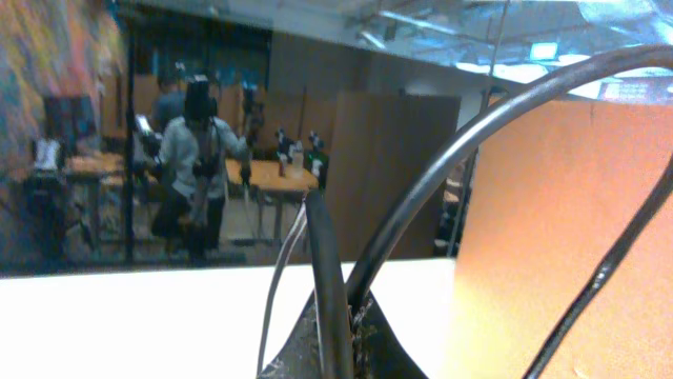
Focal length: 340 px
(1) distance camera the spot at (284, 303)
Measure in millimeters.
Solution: About 674 millimeters
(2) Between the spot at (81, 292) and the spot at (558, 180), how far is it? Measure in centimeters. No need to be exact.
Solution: About 82 centimeters
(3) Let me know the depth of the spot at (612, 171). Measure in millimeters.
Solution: About 493 millimeters
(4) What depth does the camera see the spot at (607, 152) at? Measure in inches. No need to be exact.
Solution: About 20 inches
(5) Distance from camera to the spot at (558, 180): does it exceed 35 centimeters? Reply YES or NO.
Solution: YES
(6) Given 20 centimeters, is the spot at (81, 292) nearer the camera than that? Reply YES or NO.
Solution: NO
